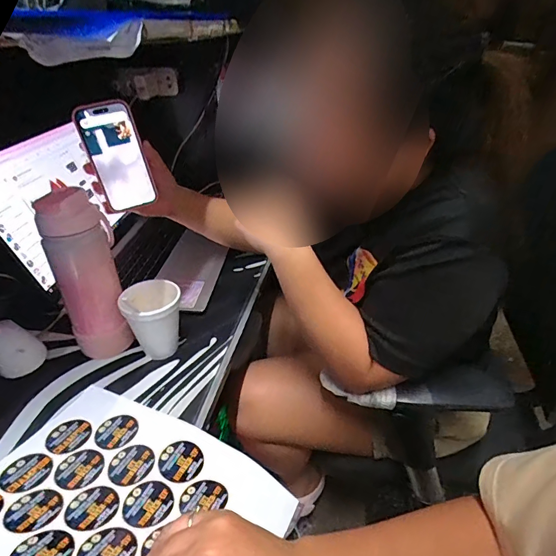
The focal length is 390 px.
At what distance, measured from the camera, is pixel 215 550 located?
0.253 meters

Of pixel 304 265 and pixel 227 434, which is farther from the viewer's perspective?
pixel 227 434

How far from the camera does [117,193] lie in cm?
56.7

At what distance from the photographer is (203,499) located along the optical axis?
37.5 cm

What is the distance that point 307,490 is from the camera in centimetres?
87.9

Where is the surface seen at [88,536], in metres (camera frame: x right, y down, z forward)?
(-0.163, 0.223, 0.335)

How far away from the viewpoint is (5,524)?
1.118ft

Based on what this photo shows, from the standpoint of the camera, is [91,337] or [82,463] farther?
[91,337]

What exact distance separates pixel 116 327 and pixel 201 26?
1.735 ft

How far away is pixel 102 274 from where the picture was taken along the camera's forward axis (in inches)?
19.34

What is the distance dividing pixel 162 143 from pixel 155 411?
2.336 feet

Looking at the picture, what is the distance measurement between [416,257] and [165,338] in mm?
335

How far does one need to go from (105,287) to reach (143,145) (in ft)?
0.686

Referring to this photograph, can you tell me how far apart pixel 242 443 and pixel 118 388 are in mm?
300

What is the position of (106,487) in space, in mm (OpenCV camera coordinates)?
(-168, 206, 382)

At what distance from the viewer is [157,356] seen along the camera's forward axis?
0.535 metres

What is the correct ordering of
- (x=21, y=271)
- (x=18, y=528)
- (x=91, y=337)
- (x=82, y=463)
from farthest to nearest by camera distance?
1. (x=21, y=271)
2. (x=91, y=337)
3. (x=82, y=463)
4. (x=18, y=528)

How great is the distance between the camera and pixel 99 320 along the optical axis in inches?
20.02

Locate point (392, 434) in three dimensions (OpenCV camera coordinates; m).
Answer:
(0.192, 0.262, 0.649)

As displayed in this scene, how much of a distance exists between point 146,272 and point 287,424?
36.3 cm

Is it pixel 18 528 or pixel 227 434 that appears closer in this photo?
pixel 18 528

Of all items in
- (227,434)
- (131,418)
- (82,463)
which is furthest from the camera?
(227,434)

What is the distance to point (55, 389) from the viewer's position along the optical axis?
0.492m
